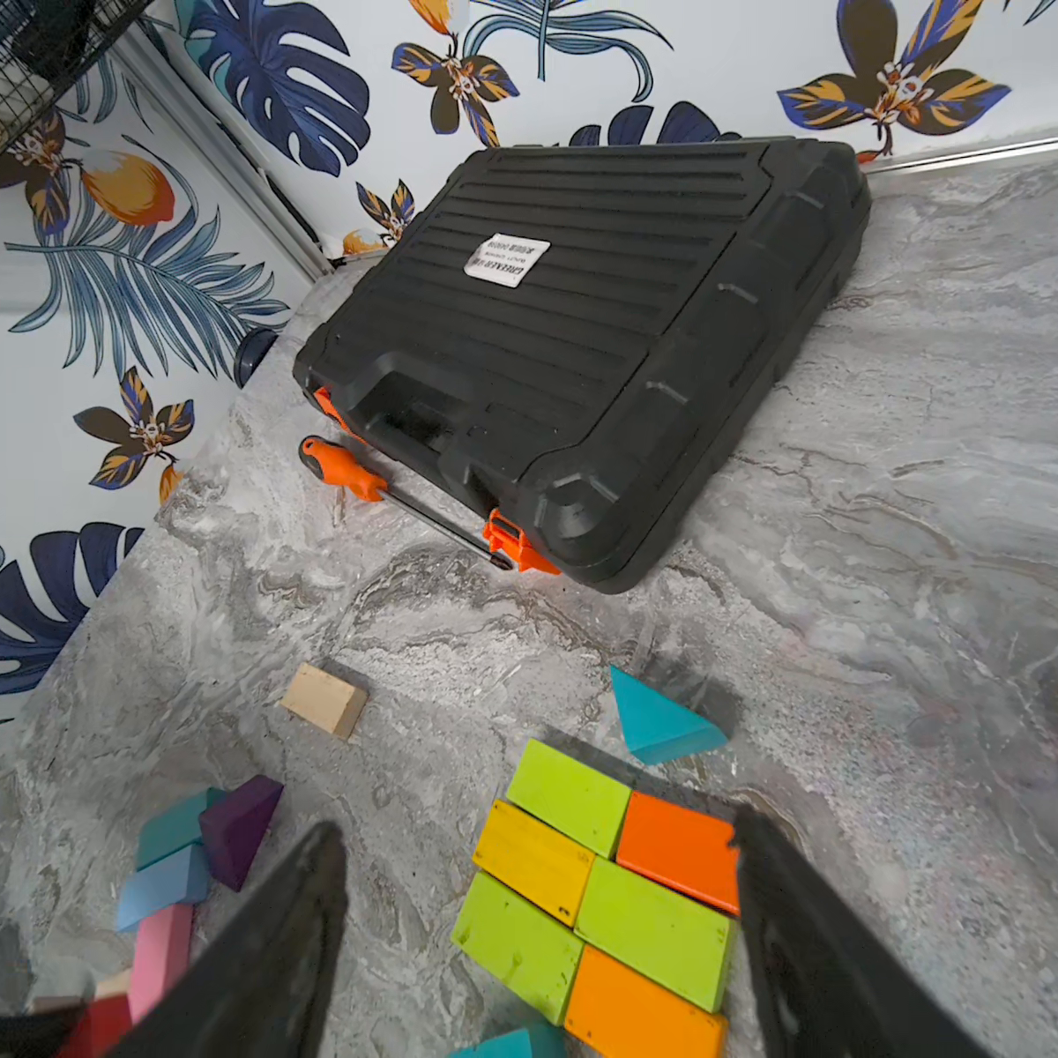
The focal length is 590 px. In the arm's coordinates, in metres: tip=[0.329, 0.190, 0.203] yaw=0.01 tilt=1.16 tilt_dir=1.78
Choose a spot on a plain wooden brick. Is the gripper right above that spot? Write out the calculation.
Plain wooden brick: pixel (326, 699)
Going straight down, the gripper lands at: (752, 942)
Gap right in the image ≈ -0.240 m
Gap up in the image ≈ 0.125 m
Image right, in the arm's axes = (cos(yaw), sin(yaw)) = (cos(0.01), sin(0.01)) = (1.000, 0.010)
Image up, in the arm's axes = (-sin(yaw), cos(yaw)) = (-0.010, 1.000)
Move = gap right × image right + gap up × image up = -0.240 × (1.000, 0.010) + 0.125 × (-0.010, 1.000) = (-0.241, 0.123) m
Target = tip + move = (0.329, 0.190) + (-0.241, 0.123) = (0.088, 0.313) m
Length of the move = √((-0.241)² + 0.123²) = 0.271 m
Lined up (within 0.02 m)? 0.271 ≥ 0.02, so no
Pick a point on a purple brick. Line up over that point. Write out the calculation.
Purple brick: pixel (238, 821)
Going straight down, the gripper lands at: (752, 942)
Gap right in the image ≈ -0.288 m
Gap up in the image ≈ 0.061 m
Image right, in the arm's axes = (cos(yaw), sin(yaw)) = (cos(0.01), sin(0.01)) = (1.000, 0.010)
Image up, in the arm's axes = (-sin(yaw), cos(yaw)) = (-0.010, 1.000)
Move = gap right × image right + gap up × image up = -0.288 × (1.000, 0.010) + 0.061 × (-0.010, 1.000) = (-0.289, 0.058) m
Target = tip + move = (0.329, 0.190) + (-0.289, 0.058) = (0.040, 0.248) m
Length of the move = √((-0.289)² + 0.058²) = 0.295 m
Lined up before the move (within 0.02 m)? 0.295 ≥ 0.02, so no
